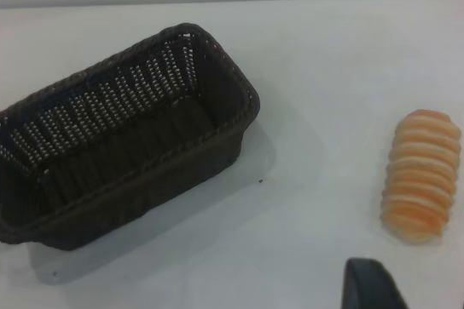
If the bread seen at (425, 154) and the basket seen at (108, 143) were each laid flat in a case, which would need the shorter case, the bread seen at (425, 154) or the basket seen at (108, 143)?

the bread

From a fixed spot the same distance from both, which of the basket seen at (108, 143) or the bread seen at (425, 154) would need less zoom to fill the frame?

the basket

